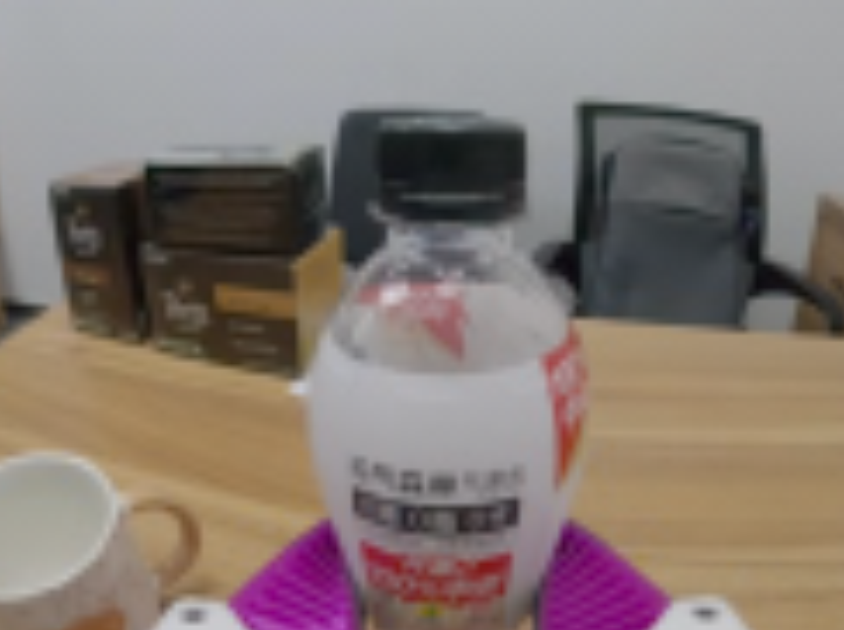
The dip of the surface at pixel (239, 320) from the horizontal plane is 88 deg.
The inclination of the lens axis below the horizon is 25 deg.
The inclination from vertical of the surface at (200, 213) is 1 deg.
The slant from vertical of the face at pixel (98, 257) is 1 deg.
